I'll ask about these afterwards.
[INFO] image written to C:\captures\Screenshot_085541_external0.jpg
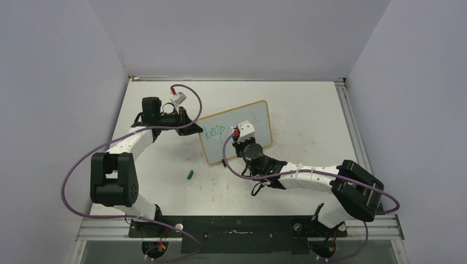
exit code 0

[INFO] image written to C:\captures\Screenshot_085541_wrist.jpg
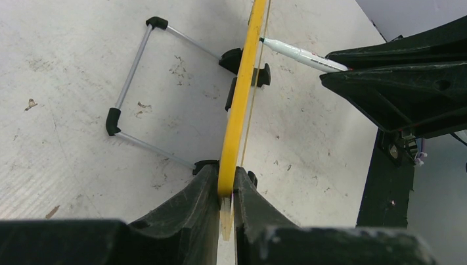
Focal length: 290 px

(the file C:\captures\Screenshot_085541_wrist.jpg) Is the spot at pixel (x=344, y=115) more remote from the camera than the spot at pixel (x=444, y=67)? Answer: Yes
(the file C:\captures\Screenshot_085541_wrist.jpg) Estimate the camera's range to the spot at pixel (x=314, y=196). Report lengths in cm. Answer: Approximately 40.1 cm
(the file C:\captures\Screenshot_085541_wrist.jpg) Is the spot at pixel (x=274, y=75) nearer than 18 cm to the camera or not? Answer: No
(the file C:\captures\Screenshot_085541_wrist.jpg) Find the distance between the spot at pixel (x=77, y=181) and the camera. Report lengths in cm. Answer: Approximately 24.1 cm
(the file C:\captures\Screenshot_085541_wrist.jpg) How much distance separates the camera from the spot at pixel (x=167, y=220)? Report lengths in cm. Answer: Approximately 7.7 cm
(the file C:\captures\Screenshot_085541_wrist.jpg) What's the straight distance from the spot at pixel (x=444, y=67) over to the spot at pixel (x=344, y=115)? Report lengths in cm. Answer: Approximately 31.6 cm
